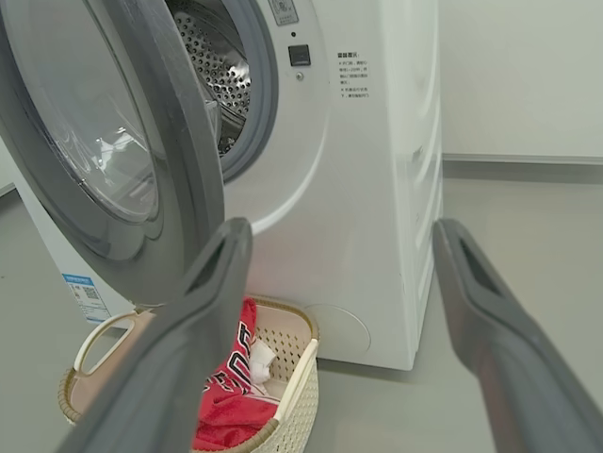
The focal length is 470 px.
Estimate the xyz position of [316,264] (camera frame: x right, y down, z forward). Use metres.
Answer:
(0.017, 0.049, 0.588)

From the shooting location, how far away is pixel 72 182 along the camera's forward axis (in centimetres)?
60.8

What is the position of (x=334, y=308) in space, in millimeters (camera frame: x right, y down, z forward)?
(43, 110, 619)

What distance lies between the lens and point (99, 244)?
1.866 ft

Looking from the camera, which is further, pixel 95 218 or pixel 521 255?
pixel 521 255

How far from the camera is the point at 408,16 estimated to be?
518 millimetres

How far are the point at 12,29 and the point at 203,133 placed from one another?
36.9 centimetres

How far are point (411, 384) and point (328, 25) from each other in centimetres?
48.8

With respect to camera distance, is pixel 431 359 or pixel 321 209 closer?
pixel 321 209

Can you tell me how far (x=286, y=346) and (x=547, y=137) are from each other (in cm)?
72.9

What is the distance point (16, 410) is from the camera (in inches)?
29.74

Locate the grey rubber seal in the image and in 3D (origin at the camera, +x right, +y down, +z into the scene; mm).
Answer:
(264, 88), at (-42, -149, 503)

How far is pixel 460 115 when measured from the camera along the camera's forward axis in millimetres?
1016

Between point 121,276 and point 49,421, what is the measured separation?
1.158 ft

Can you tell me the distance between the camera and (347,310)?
2.017 feet

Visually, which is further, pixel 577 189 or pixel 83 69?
pixel 577 189

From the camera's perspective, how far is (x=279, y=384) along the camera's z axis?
638mm

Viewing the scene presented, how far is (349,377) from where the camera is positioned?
26.90 inches
